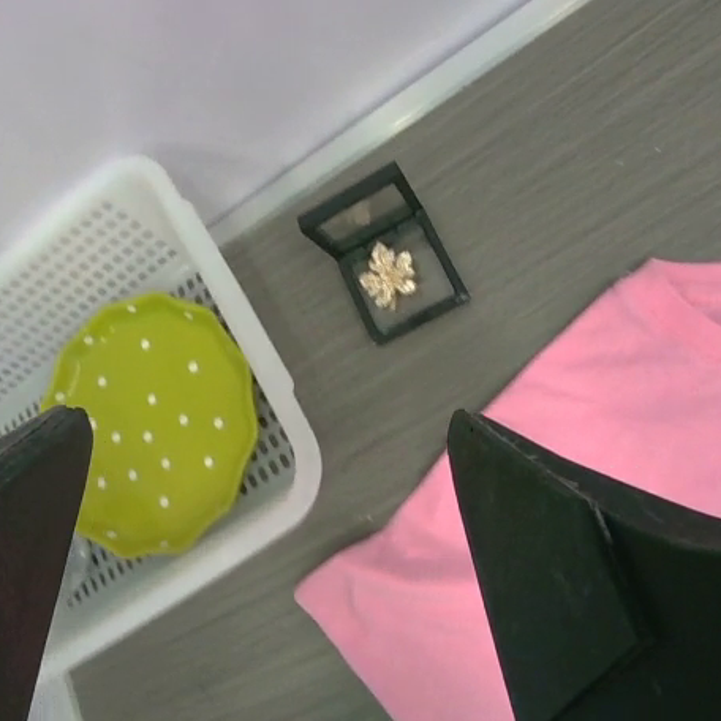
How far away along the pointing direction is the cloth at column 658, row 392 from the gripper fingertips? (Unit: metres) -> About 0.121 m
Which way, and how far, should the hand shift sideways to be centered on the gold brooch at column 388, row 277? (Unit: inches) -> Right 3.0 in
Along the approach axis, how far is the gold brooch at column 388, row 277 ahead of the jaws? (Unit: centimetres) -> About 21.9 cm
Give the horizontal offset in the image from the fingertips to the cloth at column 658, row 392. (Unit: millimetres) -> Right 219 mm
